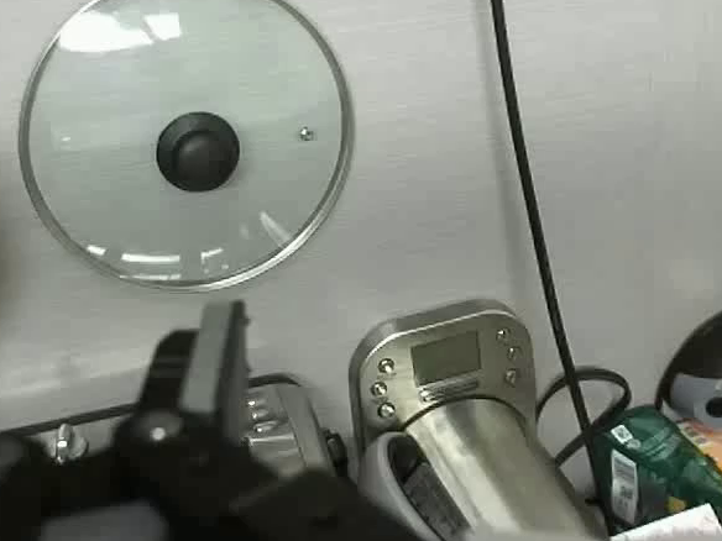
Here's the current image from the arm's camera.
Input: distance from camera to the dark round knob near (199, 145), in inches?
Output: That's 25.2 inches.
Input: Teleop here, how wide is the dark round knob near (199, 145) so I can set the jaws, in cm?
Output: About 6.0 centimeters.
